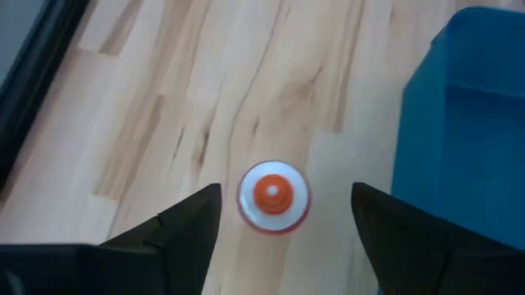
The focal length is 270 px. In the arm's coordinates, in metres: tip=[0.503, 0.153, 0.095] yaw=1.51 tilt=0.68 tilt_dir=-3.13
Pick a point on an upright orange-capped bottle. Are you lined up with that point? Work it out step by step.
Upright orange-capped bottle: pixel (273, 197)
Spot straight below the gripper: (288, 196)
Offset right in the picture: about -0.006 m
Offset up in the picture: about -0.002 m
Picture right, in the arm's axes = (cos(yaw), sin(yaw)) = (cos(1.51), sin(1.51)) = (0.061, 0.998)
Picture up, in the arm's axes = (-sin(yaw), cos(yaw)) = (-0.998, 0.061)
Move = offset right * picture right + offset up * picture up = -0.006 * (0.061, 0.998) + (-0.002) * (-0.998, 0.061) = (0.002, -0.006) m
Goal = tip + move = (0.503, 0.153) + (0.002, -0.006) = (0.505, 0.147) m
Length of the move = sqrt(0.002^2 + (-0.006)^2) = 0.006 m
Lined up (within 0.02 m)? 0.006 < 0.02, so yes
